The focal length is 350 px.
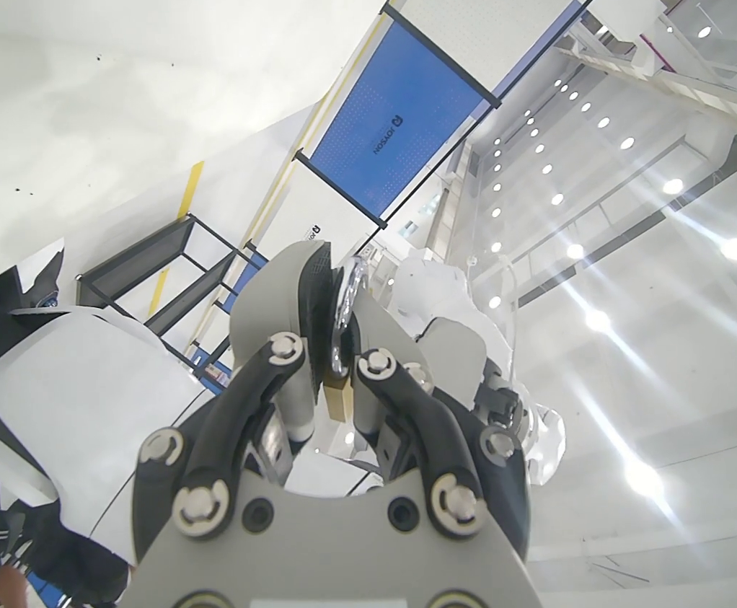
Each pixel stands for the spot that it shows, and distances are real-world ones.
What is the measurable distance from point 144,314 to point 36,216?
3152 mm

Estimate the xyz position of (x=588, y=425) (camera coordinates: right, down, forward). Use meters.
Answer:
(4.135, 2.288, 6.825)

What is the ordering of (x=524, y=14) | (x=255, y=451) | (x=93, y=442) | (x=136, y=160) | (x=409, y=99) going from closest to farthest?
(x=255, y=451) < (x=136, y=160) < (x=93, y=442) < (x=524, y=14) < (x=409, y=99)

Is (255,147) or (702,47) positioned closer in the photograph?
(255,147)

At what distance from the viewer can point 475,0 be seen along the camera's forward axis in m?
2.220

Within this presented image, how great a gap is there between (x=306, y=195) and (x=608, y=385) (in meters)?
6.692

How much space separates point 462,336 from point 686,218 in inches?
354.48

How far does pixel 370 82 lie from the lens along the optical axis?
2.734 meters

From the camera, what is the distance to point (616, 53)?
764.9cm

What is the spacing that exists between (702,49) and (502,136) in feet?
14.268

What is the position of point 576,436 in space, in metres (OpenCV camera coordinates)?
(3.934, 2.510, 6.886)

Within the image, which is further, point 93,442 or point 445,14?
point 445,14

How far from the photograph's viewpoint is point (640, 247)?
277.77 inches

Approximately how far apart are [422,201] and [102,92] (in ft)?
26.885

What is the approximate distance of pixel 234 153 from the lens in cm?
212.4

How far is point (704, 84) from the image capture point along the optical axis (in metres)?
6.041

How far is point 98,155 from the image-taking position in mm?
217

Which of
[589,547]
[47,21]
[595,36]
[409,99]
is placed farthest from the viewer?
[595,36]

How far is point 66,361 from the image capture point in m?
0.386

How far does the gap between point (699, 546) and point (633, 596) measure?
1242mm

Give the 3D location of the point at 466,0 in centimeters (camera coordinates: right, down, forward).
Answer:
(69.5, -211.8, 223.3)

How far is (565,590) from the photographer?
6.082 m

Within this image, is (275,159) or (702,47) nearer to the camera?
(275,159)
